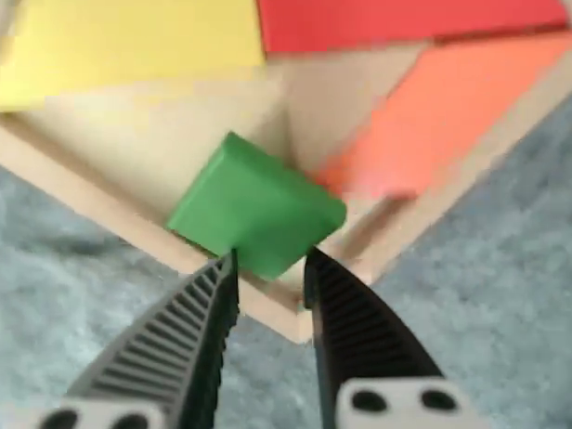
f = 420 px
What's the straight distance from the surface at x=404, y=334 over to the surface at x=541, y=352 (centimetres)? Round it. ~9 centimetres
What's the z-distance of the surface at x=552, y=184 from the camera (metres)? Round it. ~0.12 metres
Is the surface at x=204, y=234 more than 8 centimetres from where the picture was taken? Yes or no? yes
